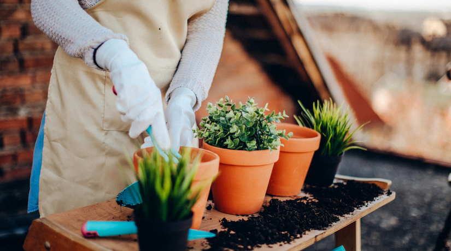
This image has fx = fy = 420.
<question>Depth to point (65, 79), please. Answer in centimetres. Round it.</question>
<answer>94</answer>
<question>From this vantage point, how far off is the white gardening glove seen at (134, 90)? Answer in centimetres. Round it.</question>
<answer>76</answer>
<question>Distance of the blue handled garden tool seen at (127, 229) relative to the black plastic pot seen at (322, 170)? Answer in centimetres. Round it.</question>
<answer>49</answer>
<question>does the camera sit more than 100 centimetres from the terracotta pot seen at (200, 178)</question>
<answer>no</answer>
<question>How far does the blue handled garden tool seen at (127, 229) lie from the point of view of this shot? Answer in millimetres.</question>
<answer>671</answer>
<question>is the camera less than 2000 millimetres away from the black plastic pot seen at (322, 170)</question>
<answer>yes</answer>
